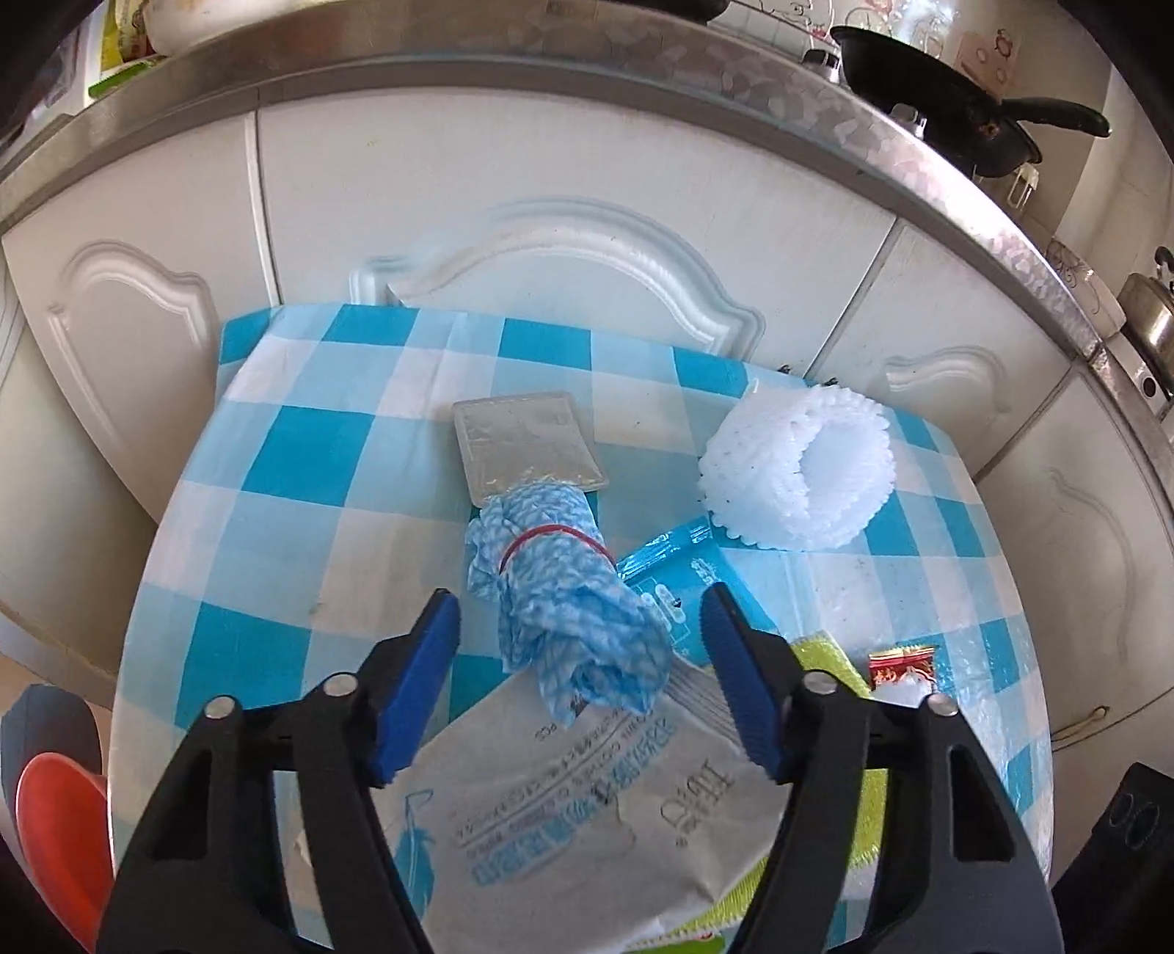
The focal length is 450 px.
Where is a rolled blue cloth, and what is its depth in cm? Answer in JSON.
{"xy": [566, 587], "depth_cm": 10.9}
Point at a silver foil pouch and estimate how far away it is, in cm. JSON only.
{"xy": [524, 448], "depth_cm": 20.6}
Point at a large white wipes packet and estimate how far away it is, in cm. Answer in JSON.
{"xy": [588, 792], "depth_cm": 9.3}
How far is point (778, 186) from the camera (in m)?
0.207
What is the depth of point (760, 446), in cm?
16.2
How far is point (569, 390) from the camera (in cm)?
24.8
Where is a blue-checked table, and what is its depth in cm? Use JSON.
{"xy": [294, 470], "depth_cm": 17.9}
